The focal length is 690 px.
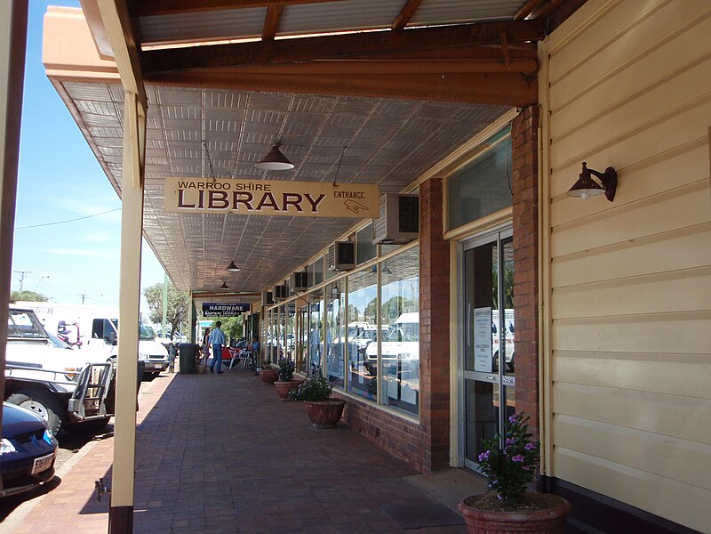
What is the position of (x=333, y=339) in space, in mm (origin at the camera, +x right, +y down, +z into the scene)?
(-439, 1459, 13867)

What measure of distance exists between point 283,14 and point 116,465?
10.2 ft

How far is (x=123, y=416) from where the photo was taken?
442 cm

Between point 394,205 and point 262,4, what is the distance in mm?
4080

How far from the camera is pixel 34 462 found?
6.73m

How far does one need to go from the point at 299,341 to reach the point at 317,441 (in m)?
9.19

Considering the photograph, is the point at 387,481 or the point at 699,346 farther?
the point at 387,481

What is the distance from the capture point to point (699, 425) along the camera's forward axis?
349cm

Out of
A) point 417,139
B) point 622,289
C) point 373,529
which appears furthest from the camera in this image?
point 417,139

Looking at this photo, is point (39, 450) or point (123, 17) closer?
point (123, 17)

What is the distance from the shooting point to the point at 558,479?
4754mm

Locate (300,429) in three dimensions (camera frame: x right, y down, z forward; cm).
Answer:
(-89, 263, 1116)

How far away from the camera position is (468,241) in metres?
7.30

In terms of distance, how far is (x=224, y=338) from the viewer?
2738cm

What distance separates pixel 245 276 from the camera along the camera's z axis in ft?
70.9

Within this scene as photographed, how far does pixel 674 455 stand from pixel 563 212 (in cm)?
181

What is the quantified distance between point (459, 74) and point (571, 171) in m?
1.14

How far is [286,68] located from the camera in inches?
195

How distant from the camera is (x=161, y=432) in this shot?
10891 mm

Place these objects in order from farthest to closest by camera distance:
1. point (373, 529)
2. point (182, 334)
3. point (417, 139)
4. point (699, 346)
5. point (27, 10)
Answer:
point (182, 334) → point (417, 139) → point (373, 529) → point (699, 346) → point (27, 10)

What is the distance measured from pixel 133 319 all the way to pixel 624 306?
309 centimetres

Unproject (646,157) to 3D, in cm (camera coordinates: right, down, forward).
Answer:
(167, -63, 395)

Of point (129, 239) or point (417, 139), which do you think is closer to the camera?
point (129, 239)
